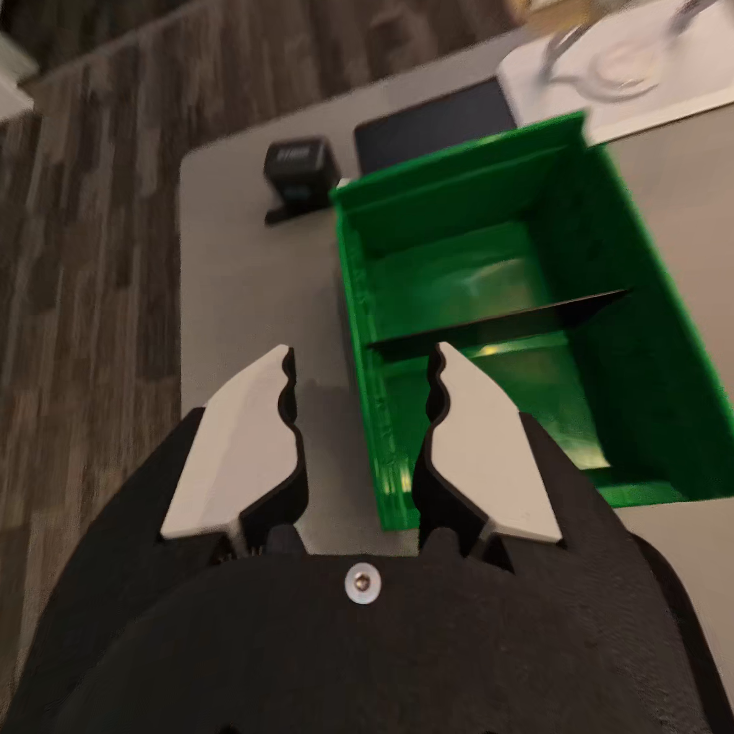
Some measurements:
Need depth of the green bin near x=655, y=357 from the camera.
About 21.3 centimeters

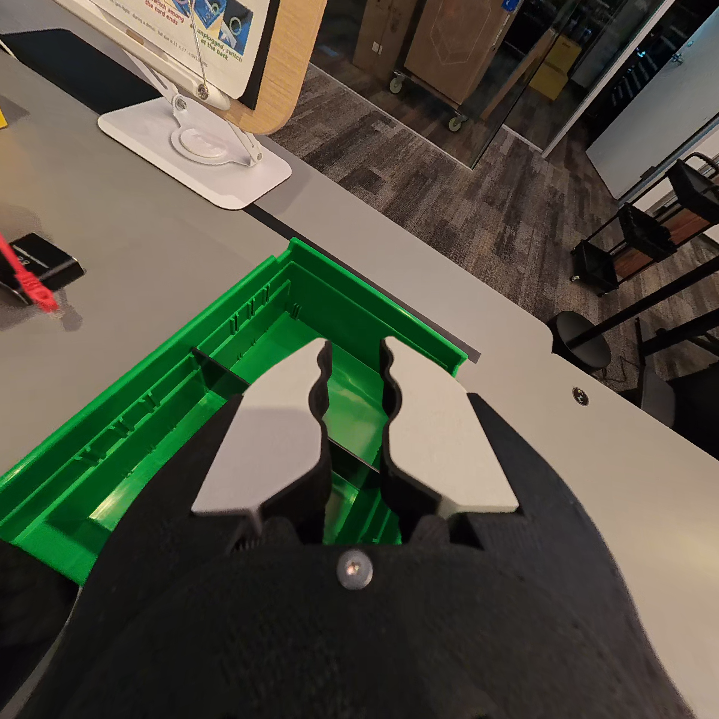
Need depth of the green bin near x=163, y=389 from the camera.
About 23.3 centimeters

